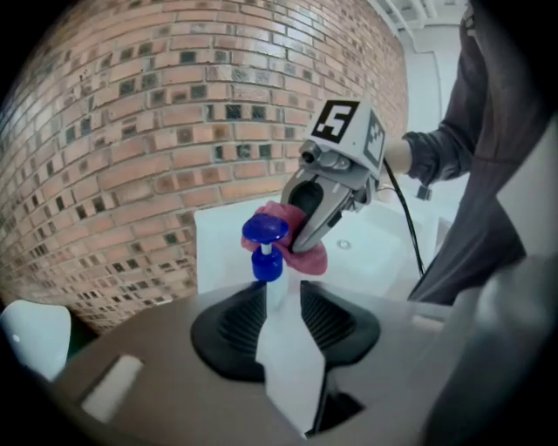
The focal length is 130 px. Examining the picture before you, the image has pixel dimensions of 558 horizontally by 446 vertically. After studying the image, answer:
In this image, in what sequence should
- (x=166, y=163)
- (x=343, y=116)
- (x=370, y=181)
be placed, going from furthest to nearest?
1. (x=166, y=163)
2. (x=370, y=181)
3. (x=343, y=116)

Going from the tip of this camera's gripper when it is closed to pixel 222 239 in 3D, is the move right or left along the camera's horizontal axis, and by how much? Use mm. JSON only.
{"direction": "left", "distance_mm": 164}

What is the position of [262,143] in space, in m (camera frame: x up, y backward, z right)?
(0.255, -0.397, -0.058)

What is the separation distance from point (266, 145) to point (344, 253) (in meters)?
0.424

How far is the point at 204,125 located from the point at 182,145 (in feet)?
0.270

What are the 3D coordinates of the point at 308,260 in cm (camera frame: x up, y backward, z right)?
(-5.5, -17.0, 3.7)

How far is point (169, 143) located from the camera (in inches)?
10.35

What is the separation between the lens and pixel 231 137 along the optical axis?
13.47 inches

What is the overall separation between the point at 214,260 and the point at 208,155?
0.293m

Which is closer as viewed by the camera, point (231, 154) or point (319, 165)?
point (319, 165)

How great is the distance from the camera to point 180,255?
16.29 inches

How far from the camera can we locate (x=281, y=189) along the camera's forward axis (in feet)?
1.684

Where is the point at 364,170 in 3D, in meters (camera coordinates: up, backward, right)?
(0.054, -0.123, 0.090)

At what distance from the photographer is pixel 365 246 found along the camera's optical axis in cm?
36.8

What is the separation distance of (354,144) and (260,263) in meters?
0.139

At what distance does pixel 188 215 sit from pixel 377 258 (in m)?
0.596

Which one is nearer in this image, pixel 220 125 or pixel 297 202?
pixel 297 202

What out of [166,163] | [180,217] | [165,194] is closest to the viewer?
[166,163]

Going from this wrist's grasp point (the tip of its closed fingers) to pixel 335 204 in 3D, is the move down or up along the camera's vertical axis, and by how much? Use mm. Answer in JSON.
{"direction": "up", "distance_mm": 71}

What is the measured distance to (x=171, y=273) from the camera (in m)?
0.421

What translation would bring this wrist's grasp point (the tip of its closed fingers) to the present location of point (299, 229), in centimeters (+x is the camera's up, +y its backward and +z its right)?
(4.1, -5.4, 1.6)

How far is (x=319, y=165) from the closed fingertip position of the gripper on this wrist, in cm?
13.8

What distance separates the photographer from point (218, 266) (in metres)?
0.254

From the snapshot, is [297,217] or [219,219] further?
[219,219]

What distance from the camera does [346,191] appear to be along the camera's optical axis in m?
0.137

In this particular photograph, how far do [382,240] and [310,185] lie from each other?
0.398 metres

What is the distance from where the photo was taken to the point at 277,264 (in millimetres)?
111
